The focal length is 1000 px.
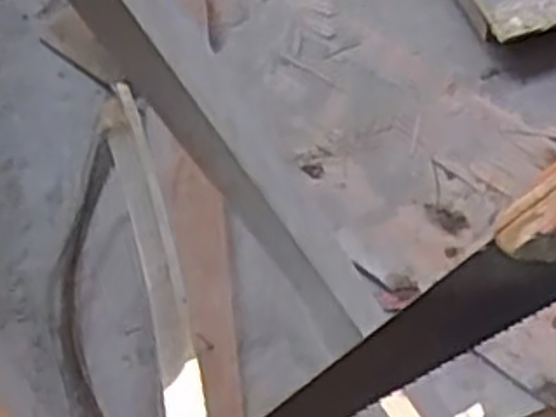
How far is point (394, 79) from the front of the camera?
1.493m

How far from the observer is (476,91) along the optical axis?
148.3 centimetres

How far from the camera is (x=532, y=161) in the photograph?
1.372 meters

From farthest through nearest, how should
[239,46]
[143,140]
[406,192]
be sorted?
[239,46] → [406,192] → [143,140]

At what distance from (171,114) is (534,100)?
95.6 cm

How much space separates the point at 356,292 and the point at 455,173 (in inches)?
9.19

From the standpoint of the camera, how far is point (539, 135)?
1391 millimetres

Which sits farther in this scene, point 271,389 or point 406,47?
point 406,47

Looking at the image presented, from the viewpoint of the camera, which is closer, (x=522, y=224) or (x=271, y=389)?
(x=522, y=224)

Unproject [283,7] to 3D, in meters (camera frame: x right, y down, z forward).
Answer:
(0.011, -0.304, 1.581)

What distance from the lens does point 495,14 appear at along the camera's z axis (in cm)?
143.0

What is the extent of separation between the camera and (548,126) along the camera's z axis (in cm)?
143.0

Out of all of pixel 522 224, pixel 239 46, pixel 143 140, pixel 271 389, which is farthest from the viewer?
pixel 239 46

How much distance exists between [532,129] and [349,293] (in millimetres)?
368

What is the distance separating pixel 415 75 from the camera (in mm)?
1504

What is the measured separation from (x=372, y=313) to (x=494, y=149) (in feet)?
1.021

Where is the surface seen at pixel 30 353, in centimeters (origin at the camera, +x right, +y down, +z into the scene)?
(-29.9, 17.8, 126.6)

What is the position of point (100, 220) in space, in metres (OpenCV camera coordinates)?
(-0.224, 0.017, 1.327)

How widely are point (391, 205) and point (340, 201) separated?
2.74 inches

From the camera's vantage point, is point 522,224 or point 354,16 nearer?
point 522,224

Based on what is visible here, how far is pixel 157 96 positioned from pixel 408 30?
40.28 inches

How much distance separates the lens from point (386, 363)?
0.565m

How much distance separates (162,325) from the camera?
842 mm
